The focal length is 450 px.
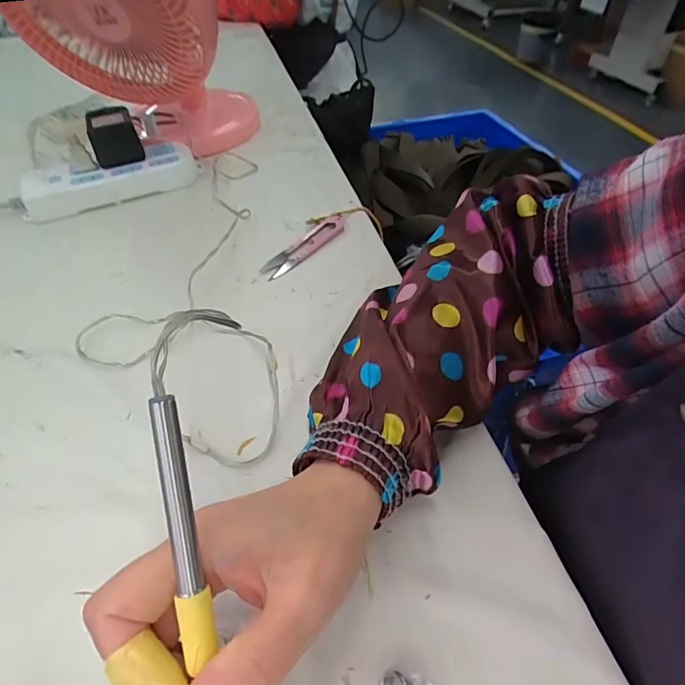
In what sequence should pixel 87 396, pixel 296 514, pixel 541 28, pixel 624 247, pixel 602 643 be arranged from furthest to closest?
pixel 541 28
pixel 87 396
pixel 624 247
pixel 602 643
pixel 296 514

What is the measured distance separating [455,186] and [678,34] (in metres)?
2.014

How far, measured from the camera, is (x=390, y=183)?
0.873 metres

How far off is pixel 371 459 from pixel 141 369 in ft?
0.694

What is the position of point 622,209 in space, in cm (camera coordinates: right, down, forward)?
(15.1, -7.2, 24.0)

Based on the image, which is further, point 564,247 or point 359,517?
point 564,247

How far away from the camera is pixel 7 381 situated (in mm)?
331

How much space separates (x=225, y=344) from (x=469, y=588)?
24.0 cm

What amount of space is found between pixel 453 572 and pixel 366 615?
4.9 centimetres

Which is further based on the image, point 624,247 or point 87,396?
point 87,396

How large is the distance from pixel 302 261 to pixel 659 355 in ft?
0.950

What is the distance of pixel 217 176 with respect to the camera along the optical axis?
1.727 feet

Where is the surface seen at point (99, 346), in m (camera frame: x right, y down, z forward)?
(-0.191, 0.003, 0.349)

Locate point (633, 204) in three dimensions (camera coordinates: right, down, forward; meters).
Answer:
(0.155, -0.074, 0.238)

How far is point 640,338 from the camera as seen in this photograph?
0.719ft

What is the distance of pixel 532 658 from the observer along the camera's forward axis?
0.675 ft

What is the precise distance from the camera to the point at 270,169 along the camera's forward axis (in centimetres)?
55.8

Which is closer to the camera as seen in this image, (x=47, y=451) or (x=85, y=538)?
(x=85, y=538)

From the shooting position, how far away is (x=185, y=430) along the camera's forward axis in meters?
0.293

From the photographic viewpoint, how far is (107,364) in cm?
34.0

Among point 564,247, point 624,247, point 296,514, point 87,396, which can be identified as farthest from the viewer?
point 87,396

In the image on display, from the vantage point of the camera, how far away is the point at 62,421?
1.009ft

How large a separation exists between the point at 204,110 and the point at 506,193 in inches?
19.98
